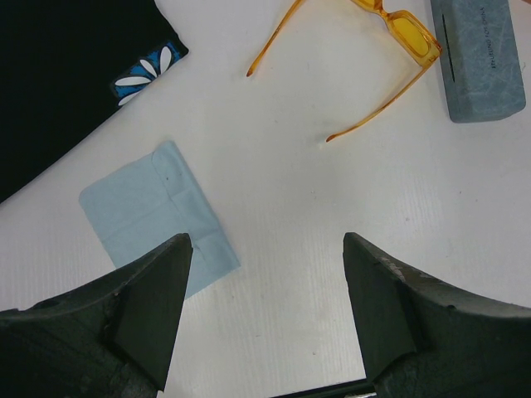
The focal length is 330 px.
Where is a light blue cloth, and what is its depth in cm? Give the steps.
Pixel: (150, 201)
Opposite edges: (111, 257), (207, 202)
Size in pixels = √((207 − 111)² + (257 − 202)²) = 111 px
Actual size ≈ 10.1 cm
Depth = focal length × actual size ÷ size in pixels = 330 × 10.1 ÷ 111 = 30.0 cm
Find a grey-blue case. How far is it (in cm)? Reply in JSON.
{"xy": [479, 62], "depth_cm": 32.9}
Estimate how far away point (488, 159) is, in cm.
35.7
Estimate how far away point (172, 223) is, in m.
0.31
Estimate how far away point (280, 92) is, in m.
0.33
